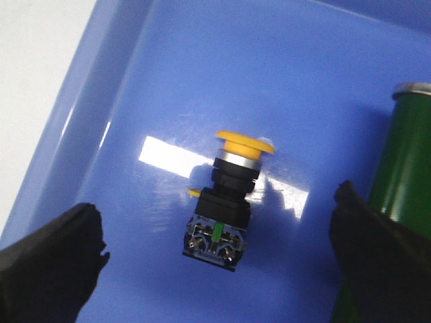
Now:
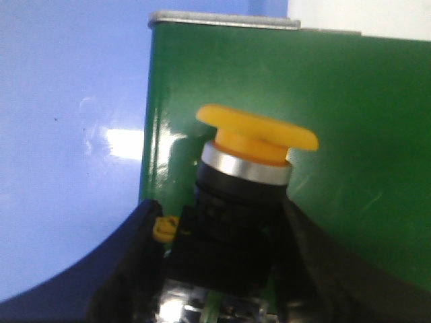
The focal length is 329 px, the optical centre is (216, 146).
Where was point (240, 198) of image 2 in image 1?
moved
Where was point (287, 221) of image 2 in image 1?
on the gripper
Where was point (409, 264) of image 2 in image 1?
out of view
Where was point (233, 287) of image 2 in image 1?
moved
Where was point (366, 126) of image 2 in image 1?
out of view
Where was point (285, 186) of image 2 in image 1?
on the gripper
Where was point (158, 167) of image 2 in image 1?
hidden
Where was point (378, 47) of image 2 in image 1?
out of view
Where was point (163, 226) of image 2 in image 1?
moved
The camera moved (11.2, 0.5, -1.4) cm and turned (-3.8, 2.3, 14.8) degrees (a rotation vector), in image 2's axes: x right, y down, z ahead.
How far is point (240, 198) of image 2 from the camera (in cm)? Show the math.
In image 1: it moved, so can't triangulate
Depth by eye ≈ 10.6 cm
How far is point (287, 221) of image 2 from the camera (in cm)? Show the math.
In image 1: it moves with the camera, so can't triangulate
Depth by eye ≈ 10.6 cm
